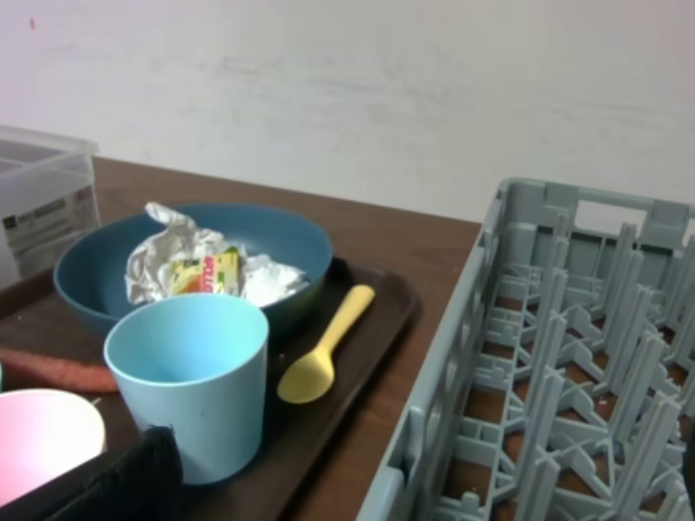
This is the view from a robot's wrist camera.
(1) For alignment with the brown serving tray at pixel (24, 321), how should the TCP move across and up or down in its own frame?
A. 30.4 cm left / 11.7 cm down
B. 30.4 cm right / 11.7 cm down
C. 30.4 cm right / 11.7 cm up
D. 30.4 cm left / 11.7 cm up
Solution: A
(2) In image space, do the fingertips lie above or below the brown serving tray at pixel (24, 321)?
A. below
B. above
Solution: A
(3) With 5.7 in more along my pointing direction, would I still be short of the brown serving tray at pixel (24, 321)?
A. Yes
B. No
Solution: A
